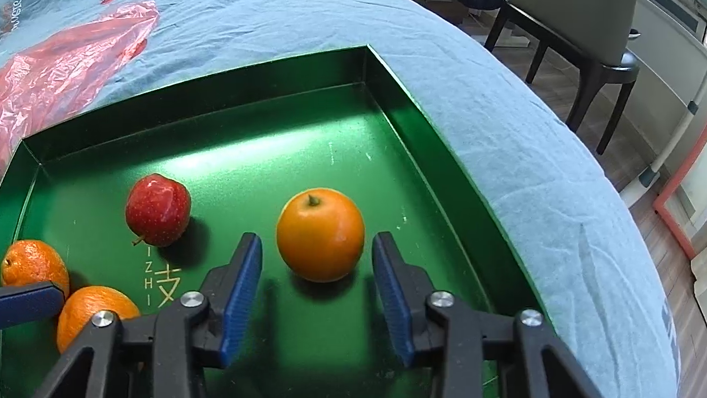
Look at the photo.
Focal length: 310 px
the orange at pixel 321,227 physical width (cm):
3
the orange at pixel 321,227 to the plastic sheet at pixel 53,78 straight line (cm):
39
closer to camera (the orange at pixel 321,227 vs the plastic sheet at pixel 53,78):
orange
